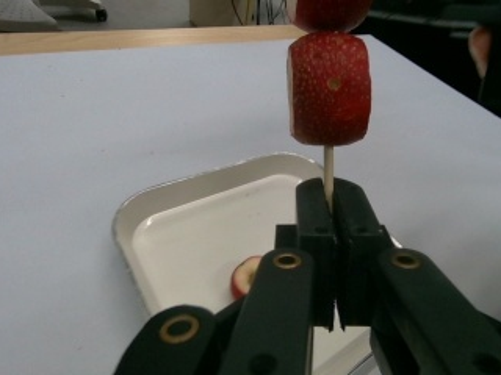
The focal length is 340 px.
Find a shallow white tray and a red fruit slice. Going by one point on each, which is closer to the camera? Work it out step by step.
Shallow white tray: pixel (198, 222), depth ≈ 22.2 cm
Red fruit slice: pixel (329, 82), depth ≈ 7.5 cm
Compare the depths: 7.5 < 22.2
Answer: red fruit slice
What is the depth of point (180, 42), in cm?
42.9
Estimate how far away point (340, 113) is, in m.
0.08
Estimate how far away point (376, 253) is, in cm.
7.0
